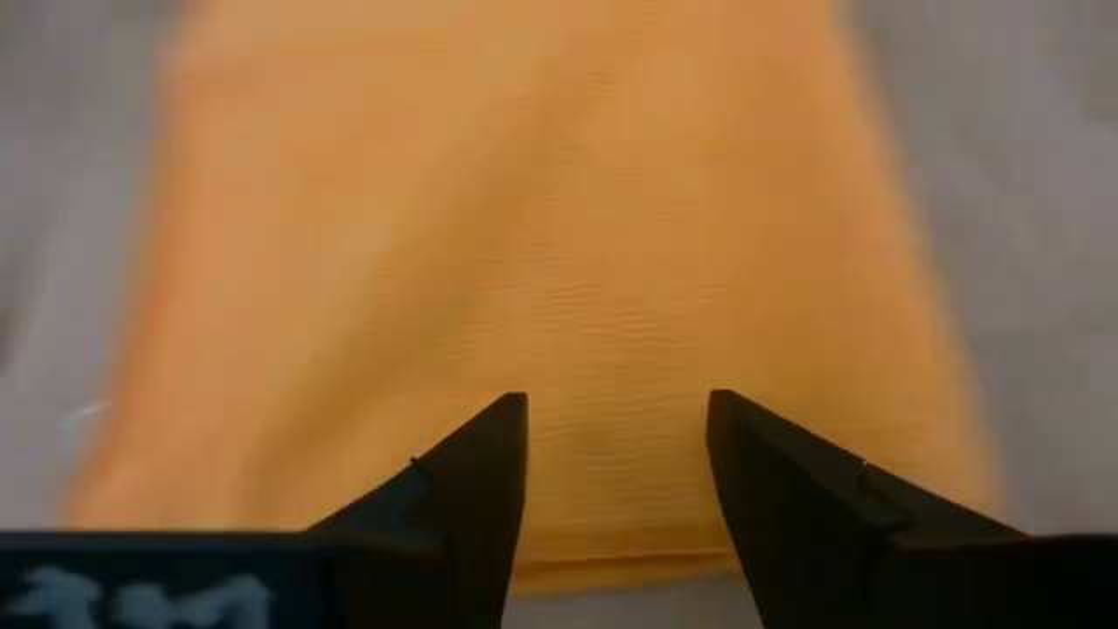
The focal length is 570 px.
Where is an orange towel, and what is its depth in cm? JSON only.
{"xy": [545, 198], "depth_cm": 14.5}
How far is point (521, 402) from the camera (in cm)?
10.1
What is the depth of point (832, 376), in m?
0.12
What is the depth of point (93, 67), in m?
0.20
